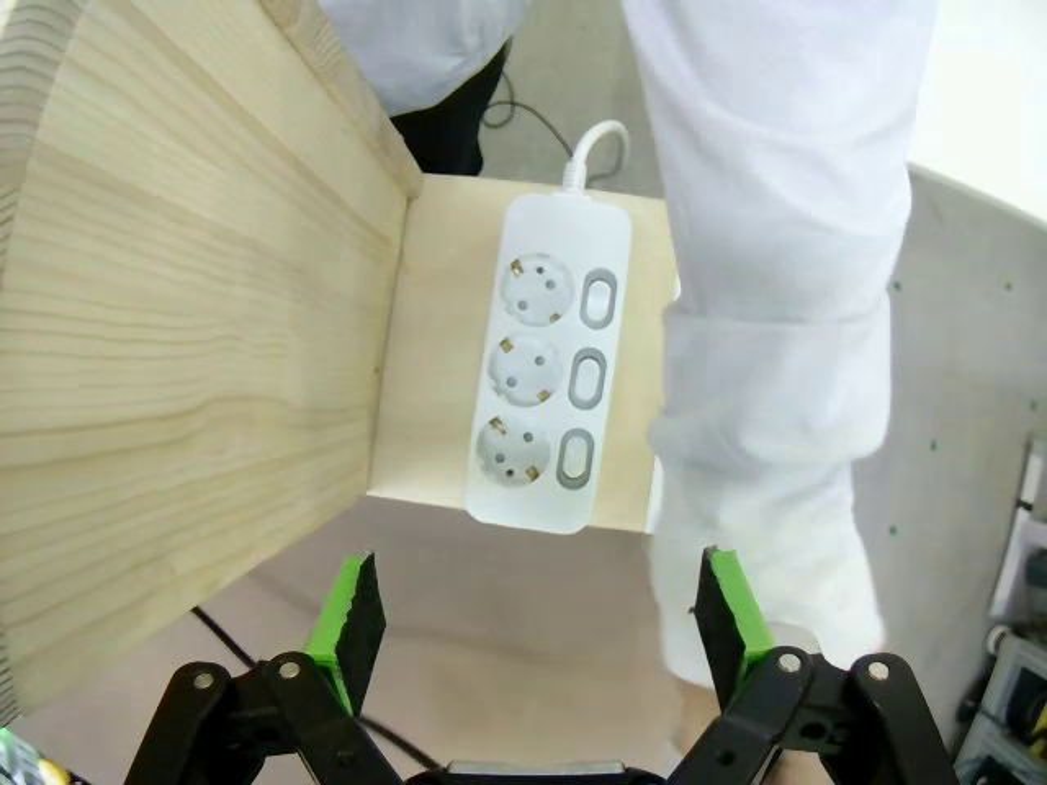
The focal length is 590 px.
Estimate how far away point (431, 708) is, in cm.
40.3
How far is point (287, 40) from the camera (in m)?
0.16
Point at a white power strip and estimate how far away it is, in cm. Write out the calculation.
Pixel: (558, 298)
Edge pixels: (525, 527), (572, 191)
Span in the image = √((572 − 525)² + (527 − 191)²) = 339 px
Actual span ≈ 18.0 cm
Depth = focal length × actual span ÷ span in the image = 590 × 18.0 ÷ 339 = 31.3 cm
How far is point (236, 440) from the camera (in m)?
0.18
